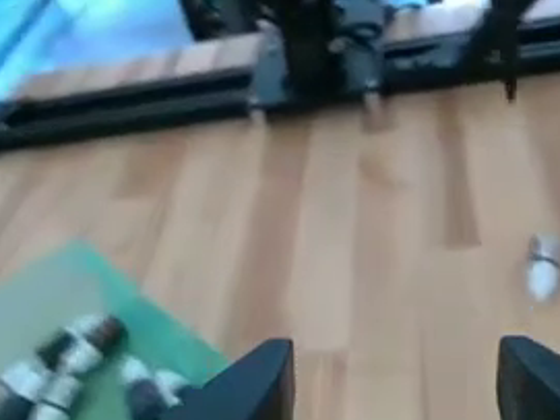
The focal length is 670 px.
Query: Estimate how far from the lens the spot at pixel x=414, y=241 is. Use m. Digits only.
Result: 0.458
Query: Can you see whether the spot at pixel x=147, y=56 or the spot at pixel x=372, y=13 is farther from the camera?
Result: spot at pixel x=147, y=56
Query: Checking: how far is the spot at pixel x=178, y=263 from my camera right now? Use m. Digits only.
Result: 0.504
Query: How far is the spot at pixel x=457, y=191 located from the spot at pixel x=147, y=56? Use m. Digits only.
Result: 0.474
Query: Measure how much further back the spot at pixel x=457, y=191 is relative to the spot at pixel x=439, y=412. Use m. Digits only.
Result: 0.145
